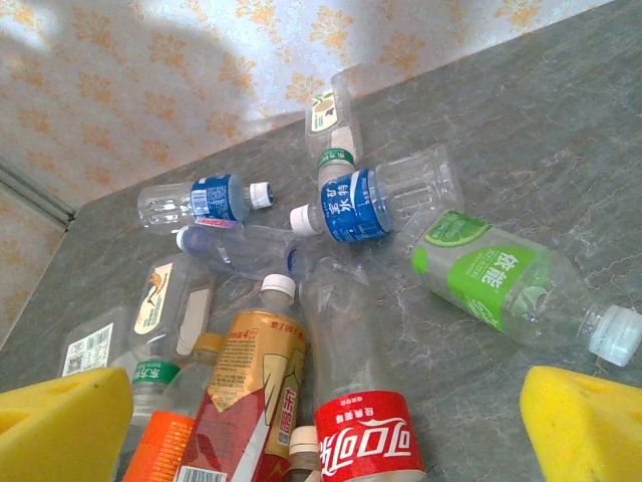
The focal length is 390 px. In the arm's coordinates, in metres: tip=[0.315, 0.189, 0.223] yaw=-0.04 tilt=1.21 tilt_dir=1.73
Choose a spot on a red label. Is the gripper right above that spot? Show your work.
Red label: at (369, 442)
Where the gripper would land: below the image
Gap right in the image ≈ -0.045 m
Gap up in the image ≈ 0.022 m
Image right, in the arm's axes = (cos(yaw), sin(yaw)) = (cos(-0.04), sin(-0.04)) = (0.999, -0.040)
Image up, in the arm's axes = (-sin(yaw), cos(yaw)) = (0.040, 0.999)
Move = gap right × image right + gap up × image up = -0.045 × (0.999, -0.040) + 0.022 × (0.040, 0.999) = (-0.044, 0.024) m
Target = tip + move = (0.315, 0.189) + (-0.044, 0.024) = (0.271, 0.213) m
Distance to move = √((-0.044)² + 0.024²) = 0.050 m
Lined up (within 0.02 m)? 0.050 ≥ 0.02, so no
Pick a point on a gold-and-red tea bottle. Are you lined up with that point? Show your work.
Gold-and-red tea bottle: at (251, 392)
Where the gripper would land: below the image
Gap right in the image ≈ -0.130 m
Gap up in the image ≈ 0.062 m
Image right, in the arm's axes = (cos(yaw), sin(yaw)) = (cos(-0.04), sin(-0.04)) = (0.999, -0.040)
Image up, in the arm's axes = (-sin(yaw), cos(yaw)) = (0.040, 0.999)
Move = gap right × image right + gap up × image up = -0.130 × (0.999, -0.040) + 0.062 × (0.040, 0.999) = (-0.127, 0.067) m
Target = tip + move = (0.315, 0.189) + (-0.127, 0.067) = (0.188, 0.256) m
Distance to move = √((-0.127)² + 0.067²) = 0.144 m
Lined up (within 0.02 m)? 0.144 ≥ 0.02, so no
